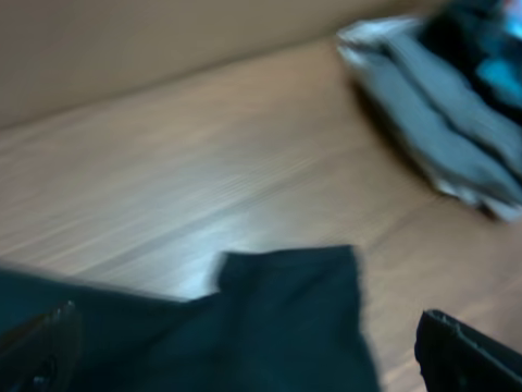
Looking at this wrist-camera photo, should the end effector go up or down to be pointed right at the black fabric at (264,337)?
Go down.
Quick one: lateral offset from the jaws to the black fabric at (264,337) in millimeters?
Roughly 14 mm right for the black fabric at (264,337).
What's the distance to the black fabric at (264,337) from the camera position in millimeters?
The camera is 326 mm from the black fabric at (264,337).
